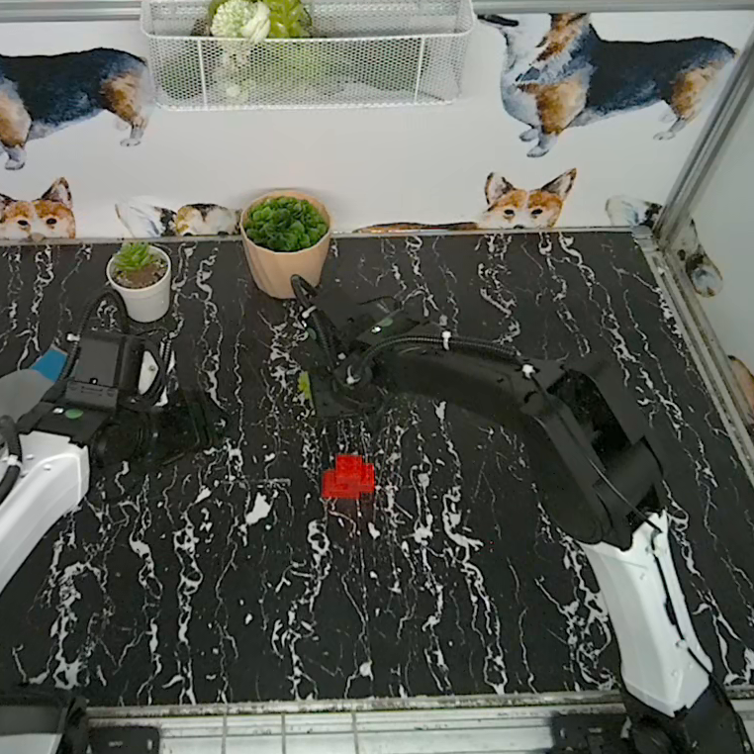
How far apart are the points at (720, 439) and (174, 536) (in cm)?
73.6
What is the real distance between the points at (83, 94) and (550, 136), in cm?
71.4
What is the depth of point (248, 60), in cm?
88.5
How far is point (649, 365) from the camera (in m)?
1.076
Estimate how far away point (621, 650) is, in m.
0.668
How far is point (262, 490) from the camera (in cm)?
95.2
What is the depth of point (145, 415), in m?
0.755
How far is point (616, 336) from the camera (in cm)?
111.5
